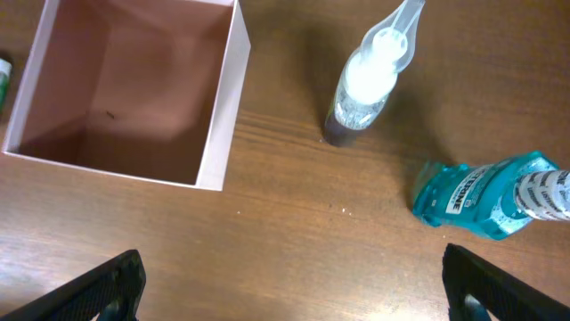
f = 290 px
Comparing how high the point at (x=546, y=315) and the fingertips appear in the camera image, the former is lower.
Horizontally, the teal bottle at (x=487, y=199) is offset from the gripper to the right.
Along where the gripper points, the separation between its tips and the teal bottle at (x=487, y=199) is 115 millimetres.
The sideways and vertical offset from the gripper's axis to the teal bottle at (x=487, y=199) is 155 millimetres to the right and 47 millimetres down.
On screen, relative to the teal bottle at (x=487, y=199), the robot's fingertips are lower.
